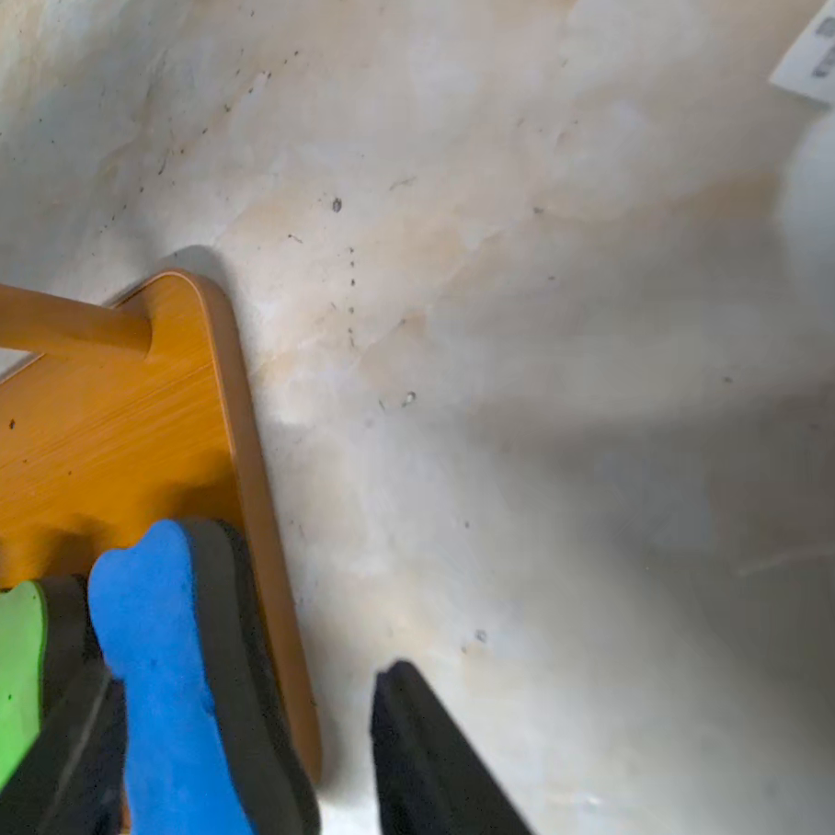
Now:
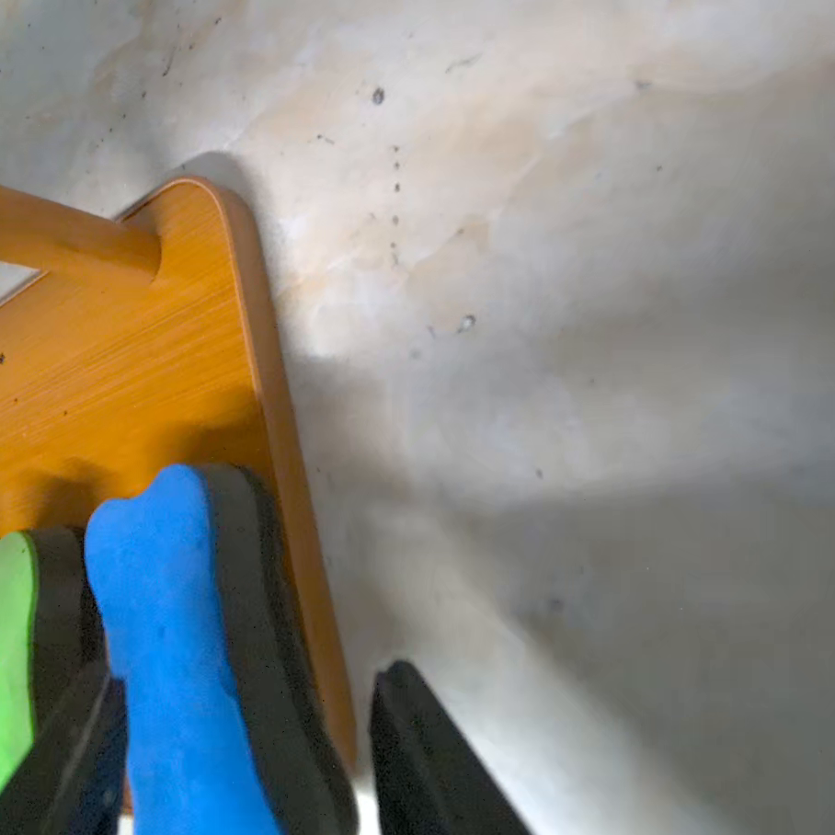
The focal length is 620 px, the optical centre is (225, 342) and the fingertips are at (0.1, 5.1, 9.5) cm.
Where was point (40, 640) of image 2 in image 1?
[49, 677]
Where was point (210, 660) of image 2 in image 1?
[194, 685]
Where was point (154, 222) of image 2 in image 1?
[146, 307]
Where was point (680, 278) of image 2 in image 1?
[569, 366]
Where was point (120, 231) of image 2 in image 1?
[117, 316]
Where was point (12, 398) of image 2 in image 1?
[21, 460]
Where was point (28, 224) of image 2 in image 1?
[42, 318]
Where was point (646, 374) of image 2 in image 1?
[547, 445]
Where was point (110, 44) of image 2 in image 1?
[113, 143]
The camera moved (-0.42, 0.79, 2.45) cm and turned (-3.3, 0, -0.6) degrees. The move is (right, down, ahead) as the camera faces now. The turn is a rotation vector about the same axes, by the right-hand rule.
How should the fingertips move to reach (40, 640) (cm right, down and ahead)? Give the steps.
Match in image 1: (49, 677)
Lens distortion: small
With the camera's turn undone = (49, 677) rotated by (3.3, 0, 0.6) degrees = (51, 630)
Parallax in x = 51 - 40 = 11 px
Pixels from centre = 51 - 225 = -174 px
Depth = (focal length * move right - pixels from centre * move ahead) / parallax = (620 * (-0.42) - (-174) * 2.45) / 11 = (-260.4 - (-426.3)) / 11 = 165.9 / 11 = 15.1 cm
Right of the camera ≈ -4.6 cm
Down from the camera ≈ 6.8 cm
From the fingertips = (right, down, depth) - fingertips = (-4.6, 6.8, 15.1) - (0.1, 5.1, 9.5) = (-4.7, 1.7, 5.6) cm
If I closed now, would that point be between the fingertips? no
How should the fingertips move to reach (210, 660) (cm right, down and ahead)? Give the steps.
Match in image 1: (194, 685)
Lens distortion: small, but non-square pixels can throw off triangulation
Depth ≈ 10.8 cm
Right of the camera ≈ -0.3 cm
Down from the camera ≈ 5.2 cm
From the fingertips = (right, down, depth) - fingertips = (-0.3, 5.2, 10.8) - (0.1, 5.1, 9.5) = (-0.4, 0.1, 1.3) cm
If I closed now, would that point be between the fingertips? maybe
